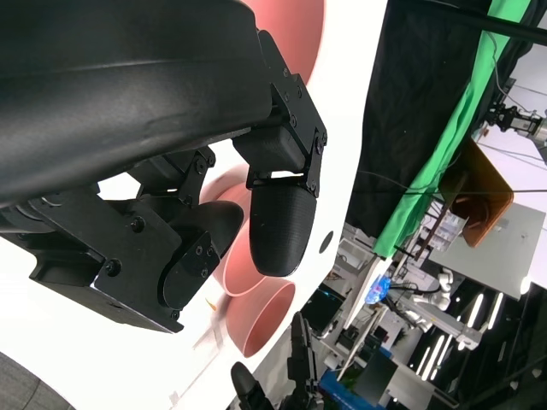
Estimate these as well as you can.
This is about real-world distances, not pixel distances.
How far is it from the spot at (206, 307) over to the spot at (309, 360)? around 14cm
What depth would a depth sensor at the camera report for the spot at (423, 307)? around 293cm
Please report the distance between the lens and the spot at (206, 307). around 42cm
